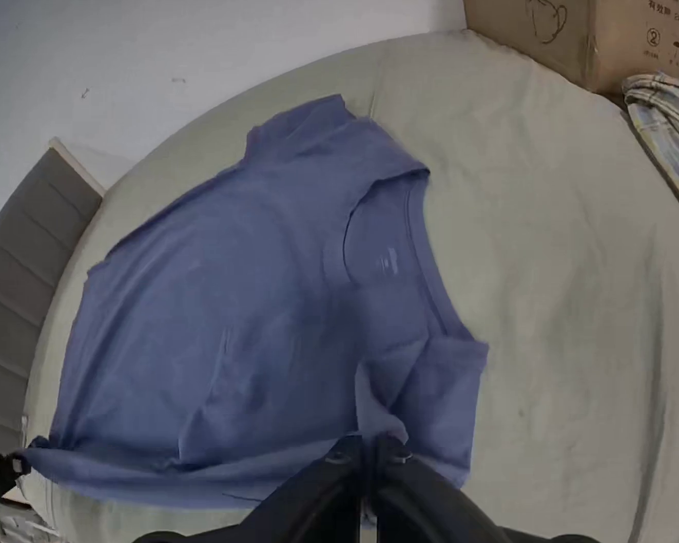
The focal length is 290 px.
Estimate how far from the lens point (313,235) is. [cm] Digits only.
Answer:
27
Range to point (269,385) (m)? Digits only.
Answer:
0.20
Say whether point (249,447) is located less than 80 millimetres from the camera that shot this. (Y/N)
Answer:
N
